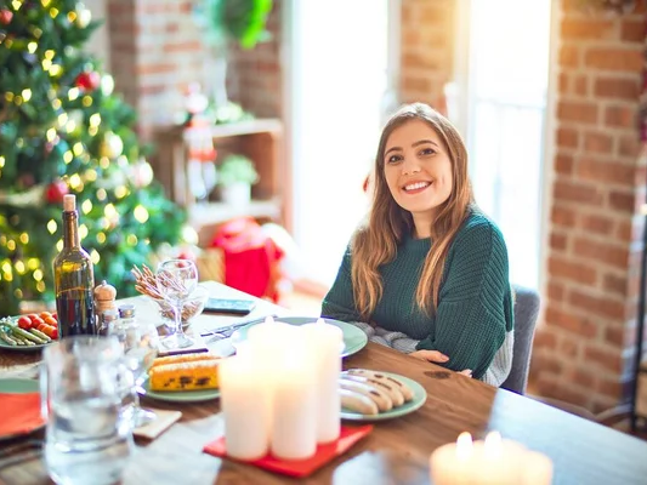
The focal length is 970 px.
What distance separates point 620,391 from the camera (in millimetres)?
3444

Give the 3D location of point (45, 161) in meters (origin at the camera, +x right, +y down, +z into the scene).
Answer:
(-1.03, -0.30, 3.57)

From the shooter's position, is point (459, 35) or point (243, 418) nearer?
point (243, 418)

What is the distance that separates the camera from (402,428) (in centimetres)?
160

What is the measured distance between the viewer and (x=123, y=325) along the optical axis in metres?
1.69

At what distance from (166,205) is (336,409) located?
2649mm

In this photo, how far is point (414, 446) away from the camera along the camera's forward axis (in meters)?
1.53

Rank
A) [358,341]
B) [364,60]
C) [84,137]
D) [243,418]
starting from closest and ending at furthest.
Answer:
[243,418], [358,341], [84,137], [364,60]

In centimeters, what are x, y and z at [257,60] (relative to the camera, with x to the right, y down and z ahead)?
(-34, -95, 501)

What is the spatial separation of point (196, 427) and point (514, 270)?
255 centimetres

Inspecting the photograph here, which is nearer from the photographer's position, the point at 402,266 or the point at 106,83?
the point at 402,266

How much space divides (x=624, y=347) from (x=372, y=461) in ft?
7.05

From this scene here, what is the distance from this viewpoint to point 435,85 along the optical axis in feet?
13.3

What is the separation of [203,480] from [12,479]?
11.5 inches

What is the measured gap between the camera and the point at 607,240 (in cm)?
340

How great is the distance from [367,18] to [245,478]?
11.0 feet

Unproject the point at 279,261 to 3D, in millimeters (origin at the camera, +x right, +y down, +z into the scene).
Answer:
(-197, 85, 4366)

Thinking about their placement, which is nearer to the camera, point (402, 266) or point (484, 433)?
point (484, 433)

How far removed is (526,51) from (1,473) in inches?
110

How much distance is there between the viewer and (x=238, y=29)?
14.7 feet

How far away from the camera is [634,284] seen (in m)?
3.37

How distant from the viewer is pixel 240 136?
5.03 meters

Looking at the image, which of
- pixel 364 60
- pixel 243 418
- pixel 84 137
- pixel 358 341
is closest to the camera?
pixel 243 418
